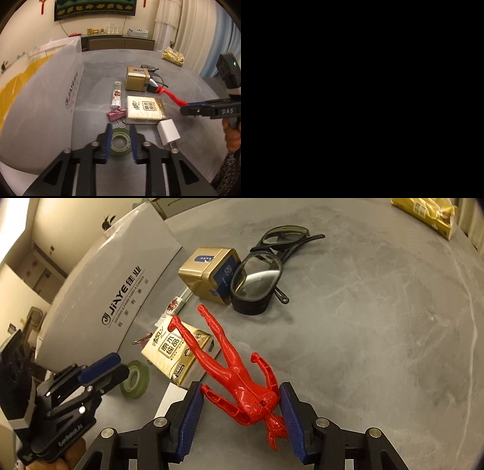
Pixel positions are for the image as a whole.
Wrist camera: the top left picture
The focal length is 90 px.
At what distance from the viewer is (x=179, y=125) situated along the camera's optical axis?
0.551ft

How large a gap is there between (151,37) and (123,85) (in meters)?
2.047

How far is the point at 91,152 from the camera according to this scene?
0.065 metres

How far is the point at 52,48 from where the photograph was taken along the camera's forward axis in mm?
194

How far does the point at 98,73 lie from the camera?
28.1cm

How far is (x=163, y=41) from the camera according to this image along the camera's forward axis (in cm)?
132.7

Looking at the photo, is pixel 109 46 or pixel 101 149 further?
pixel 109 46

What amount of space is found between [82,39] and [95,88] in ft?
5.402

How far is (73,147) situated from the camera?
126 mm

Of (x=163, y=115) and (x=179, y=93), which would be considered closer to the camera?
(x=163, y=115)

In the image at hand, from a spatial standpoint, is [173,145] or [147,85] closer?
[173,145]

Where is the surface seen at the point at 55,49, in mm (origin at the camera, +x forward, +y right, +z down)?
(203, -207, -165)

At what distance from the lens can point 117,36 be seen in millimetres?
1214

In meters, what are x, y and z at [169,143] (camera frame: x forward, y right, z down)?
(0.137, 0.087, 0.073)

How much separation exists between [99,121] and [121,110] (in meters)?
0.044

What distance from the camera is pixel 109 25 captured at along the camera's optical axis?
1262 millimetres

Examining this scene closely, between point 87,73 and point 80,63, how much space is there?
0.046 meters
